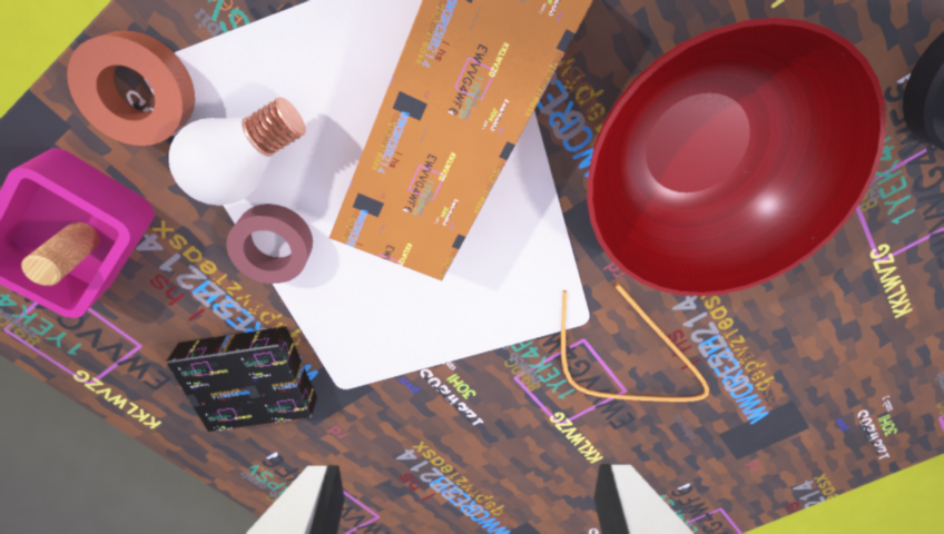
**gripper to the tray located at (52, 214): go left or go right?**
Left

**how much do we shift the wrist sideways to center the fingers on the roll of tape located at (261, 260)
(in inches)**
Left: 5.8 inches

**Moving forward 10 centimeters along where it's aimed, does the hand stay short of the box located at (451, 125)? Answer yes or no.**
Yes

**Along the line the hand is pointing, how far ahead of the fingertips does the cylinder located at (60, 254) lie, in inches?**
9.3 inches

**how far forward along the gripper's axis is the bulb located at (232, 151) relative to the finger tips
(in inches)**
9.2 inches

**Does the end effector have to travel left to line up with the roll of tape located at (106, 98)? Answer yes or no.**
Yes

